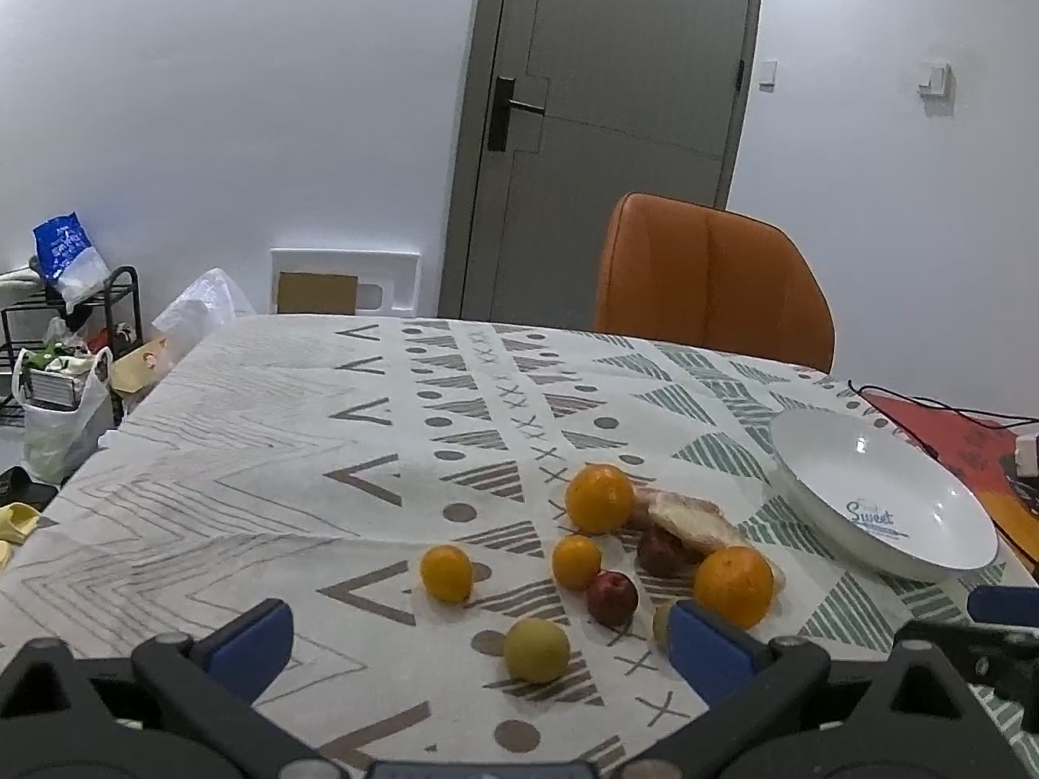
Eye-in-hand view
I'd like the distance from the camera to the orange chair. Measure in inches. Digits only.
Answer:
35
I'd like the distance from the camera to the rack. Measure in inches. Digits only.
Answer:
63
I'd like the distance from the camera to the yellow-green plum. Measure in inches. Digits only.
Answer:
9
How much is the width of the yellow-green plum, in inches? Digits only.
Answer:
1
